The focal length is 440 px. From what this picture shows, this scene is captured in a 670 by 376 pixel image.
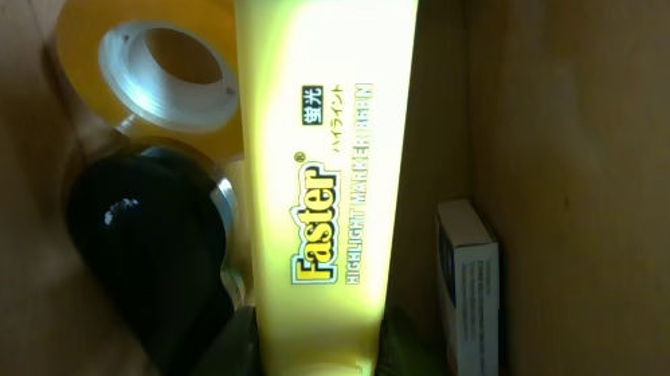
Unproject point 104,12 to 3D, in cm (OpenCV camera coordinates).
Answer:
(-5.1, -3.9, 9.2)

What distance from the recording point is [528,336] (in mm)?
115

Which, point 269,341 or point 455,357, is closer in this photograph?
point 269,341

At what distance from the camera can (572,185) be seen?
0.269 ft

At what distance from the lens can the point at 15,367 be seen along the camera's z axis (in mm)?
111

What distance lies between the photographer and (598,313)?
0.080 m

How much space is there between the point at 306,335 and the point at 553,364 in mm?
61

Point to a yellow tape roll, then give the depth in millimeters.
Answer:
[157, 47], 108 millimeters

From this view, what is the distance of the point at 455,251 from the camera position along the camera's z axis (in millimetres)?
125

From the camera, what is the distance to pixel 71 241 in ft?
0.433

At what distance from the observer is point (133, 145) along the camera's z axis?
11.5cm

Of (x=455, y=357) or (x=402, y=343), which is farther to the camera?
(x=455, y=357)

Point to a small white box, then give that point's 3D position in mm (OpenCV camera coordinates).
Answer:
[471,284], at (39, 28, 129)

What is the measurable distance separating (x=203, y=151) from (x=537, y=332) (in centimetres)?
9.6

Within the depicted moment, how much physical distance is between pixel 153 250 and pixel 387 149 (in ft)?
0.278

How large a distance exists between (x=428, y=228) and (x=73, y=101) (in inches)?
4.87

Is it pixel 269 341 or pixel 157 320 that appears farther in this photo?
pixel 157 320

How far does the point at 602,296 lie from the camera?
0.078 m

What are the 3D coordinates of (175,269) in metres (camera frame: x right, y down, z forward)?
(-0.046, 0.023, 0.123)

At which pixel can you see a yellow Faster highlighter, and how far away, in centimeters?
(326, 163), 6.4 centimeters
